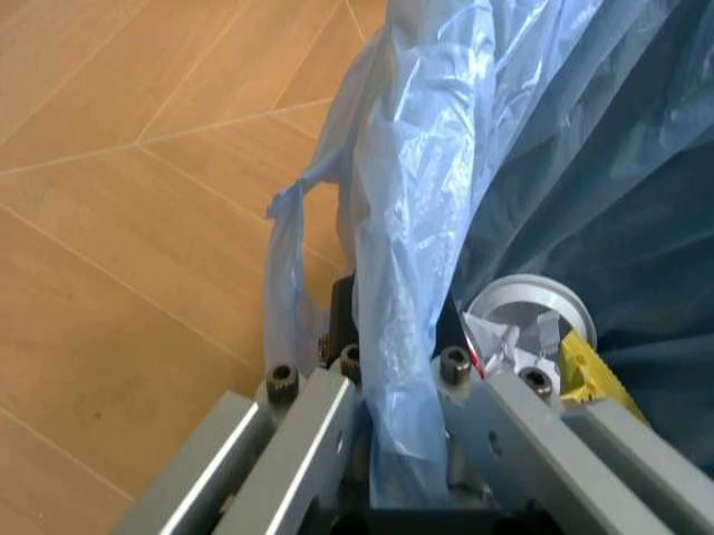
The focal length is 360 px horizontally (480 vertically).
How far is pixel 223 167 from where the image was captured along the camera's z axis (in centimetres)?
53.0

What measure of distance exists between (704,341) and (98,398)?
0.522 metres

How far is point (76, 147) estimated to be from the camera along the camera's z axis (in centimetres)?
51.1

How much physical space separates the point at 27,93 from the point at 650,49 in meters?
0.729

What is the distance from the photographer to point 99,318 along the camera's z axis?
43.2 cm

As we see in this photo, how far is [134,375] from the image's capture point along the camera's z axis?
0.416 meters

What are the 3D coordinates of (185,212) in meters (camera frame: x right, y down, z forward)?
(-0.231, -0.057, 0.496)

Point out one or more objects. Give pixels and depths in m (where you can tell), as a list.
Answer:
- white disc (526, 312): 0.236 m
- bag (413, 222)

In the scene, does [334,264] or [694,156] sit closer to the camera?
[694,156]

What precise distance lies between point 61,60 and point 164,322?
1.276ft

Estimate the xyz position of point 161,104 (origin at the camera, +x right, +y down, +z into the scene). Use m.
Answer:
(-0.298, -0.190, 0.557)

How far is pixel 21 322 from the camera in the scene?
419mm

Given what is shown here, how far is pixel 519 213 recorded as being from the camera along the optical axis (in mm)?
218

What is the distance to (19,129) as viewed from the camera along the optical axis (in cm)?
50.9

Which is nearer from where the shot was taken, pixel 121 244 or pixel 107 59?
pixel 121 244

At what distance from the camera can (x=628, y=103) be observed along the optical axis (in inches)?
6.93

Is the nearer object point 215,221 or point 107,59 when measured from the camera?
point 215,221

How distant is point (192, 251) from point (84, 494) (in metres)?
0.229
